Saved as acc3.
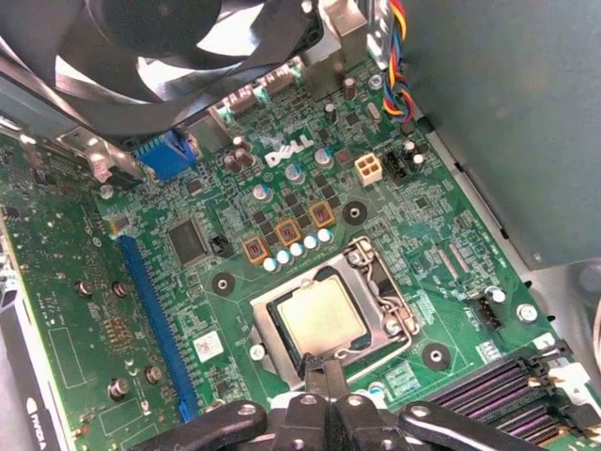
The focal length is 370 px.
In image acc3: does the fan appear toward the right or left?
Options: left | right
left
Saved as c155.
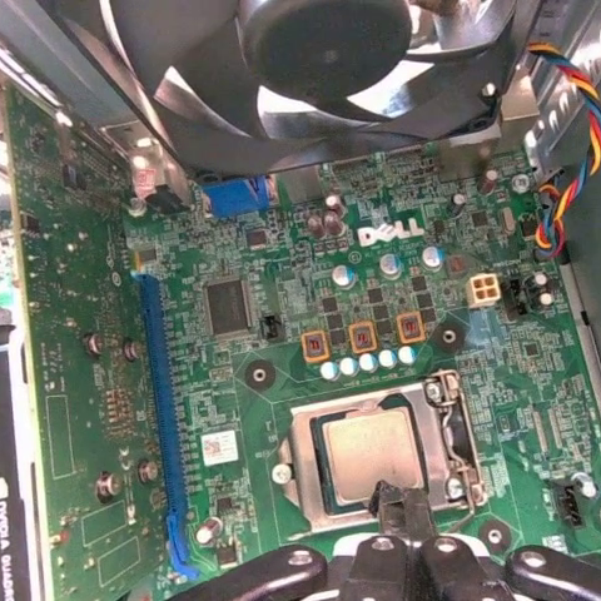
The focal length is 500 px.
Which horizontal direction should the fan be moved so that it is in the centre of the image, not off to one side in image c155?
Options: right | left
left
